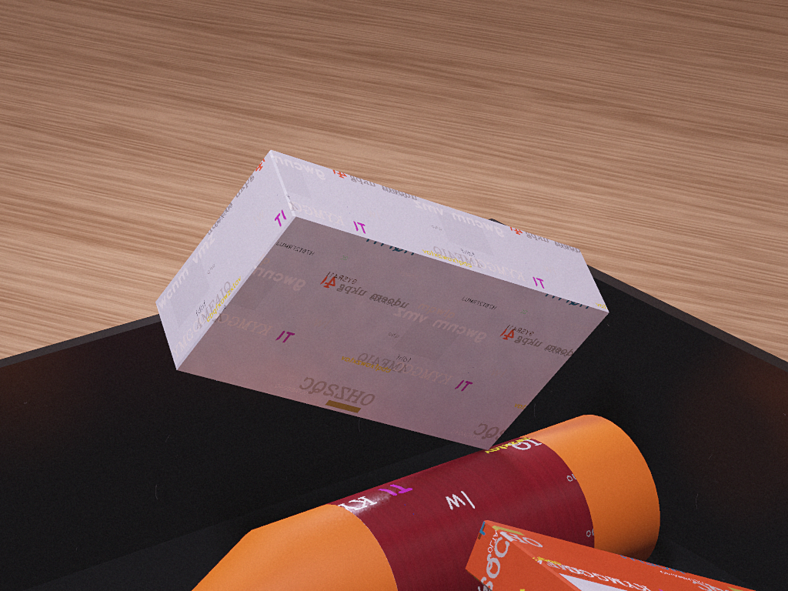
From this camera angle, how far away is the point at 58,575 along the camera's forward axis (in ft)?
4.15

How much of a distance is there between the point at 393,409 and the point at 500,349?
55mm

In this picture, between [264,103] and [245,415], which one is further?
[264,103]

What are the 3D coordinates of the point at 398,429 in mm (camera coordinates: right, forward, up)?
(2, 1369, -69)

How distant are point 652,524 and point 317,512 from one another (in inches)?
6.58

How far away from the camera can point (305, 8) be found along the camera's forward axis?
81.86 inches

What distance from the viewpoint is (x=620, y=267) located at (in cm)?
161.8

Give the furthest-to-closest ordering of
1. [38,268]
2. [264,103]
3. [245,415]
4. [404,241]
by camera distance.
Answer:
[264,103]
[38,268]
[245,415]
[404,241]

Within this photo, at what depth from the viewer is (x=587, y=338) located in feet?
4.33

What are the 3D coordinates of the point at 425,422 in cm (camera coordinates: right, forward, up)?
(1.4, 120.1, -5.7)

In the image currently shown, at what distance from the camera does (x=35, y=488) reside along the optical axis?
1.24m

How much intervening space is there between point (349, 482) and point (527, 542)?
15.62 inches

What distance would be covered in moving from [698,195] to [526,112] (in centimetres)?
18.6

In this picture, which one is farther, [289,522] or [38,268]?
[38,268]

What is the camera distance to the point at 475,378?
1189 mm

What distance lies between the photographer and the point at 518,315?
1167 millimetres

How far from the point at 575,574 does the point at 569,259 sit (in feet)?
0.92

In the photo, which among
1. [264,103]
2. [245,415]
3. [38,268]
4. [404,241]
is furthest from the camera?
[264,103]

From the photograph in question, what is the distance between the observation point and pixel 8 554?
4.077 ft

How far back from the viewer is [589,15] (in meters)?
2.07

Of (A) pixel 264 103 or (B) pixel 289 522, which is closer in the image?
(B) pixel 289 522

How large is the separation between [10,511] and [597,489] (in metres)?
0.27

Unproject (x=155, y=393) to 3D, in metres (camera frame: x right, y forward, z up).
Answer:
(-0.112, 1.264, -0.046)
